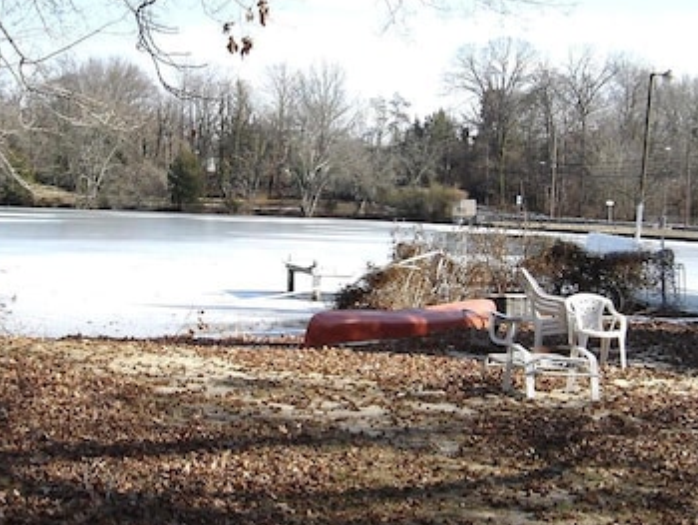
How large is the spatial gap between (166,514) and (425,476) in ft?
5.61

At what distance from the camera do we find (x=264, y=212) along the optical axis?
67.1 metres

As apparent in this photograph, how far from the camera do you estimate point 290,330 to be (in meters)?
17.6

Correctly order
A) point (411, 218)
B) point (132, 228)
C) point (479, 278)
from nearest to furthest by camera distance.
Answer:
1. point (479, 278)
2. point (132, 228)
3. point (411, 218)

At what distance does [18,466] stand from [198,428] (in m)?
1.43

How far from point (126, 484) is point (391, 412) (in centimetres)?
281

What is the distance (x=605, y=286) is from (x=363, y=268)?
263 inches

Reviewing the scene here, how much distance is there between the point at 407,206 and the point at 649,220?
18767 mm

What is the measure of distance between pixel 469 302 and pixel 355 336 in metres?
3.43

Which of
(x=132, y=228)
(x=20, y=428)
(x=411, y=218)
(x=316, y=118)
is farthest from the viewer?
(x=316, y=118)

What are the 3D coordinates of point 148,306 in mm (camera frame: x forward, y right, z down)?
(19691, -3387, 742)

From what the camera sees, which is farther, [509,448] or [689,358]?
[689,358]

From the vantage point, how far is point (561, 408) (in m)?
8.81

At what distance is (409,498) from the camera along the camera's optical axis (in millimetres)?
6222

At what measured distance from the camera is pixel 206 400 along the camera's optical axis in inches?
326

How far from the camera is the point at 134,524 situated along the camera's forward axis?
5.40 m

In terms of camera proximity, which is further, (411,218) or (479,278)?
(411,218)

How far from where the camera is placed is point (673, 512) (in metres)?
6.26

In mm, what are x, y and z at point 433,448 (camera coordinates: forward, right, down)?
(7364, 527, 1157)

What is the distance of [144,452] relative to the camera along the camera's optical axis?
665 cm

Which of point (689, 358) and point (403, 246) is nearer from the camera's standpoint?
point (689, 358)

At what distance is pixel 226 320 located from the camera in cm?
1865

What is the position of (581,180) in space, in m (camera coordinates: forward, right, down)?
(80.35, 15.75, -5.56)
